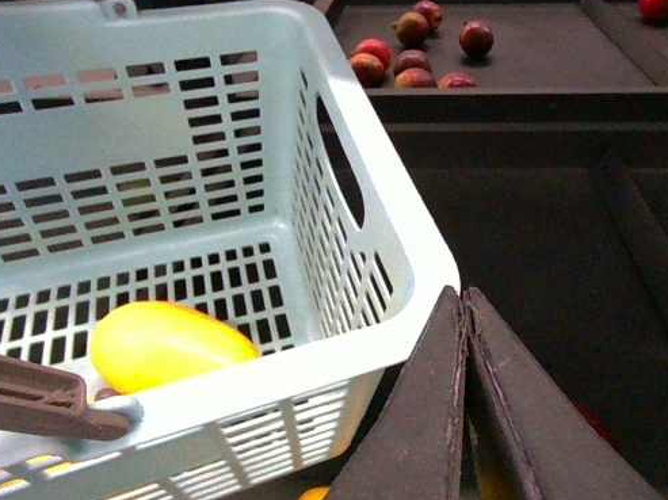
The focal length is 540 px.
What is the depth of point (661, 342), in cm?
57.5
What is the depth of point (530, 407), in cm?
6.9
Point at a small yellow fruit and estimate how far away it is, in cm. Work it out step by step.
Pixel: (149, 344)
Edges: (90, 358), (223, 323)
Apparent size = sqrt((223 - 90)^2 + (358 - 323)^2) = 138 px
Real size ≈ 8.2 cm
Depth = focal length * real size / apparent size = 540 * 8.2 / 138 = 32.1 cm
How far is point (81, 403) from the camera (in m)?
0.139
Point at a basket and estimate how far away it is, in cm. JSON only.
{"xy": [161, 144], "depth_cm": 39.0}
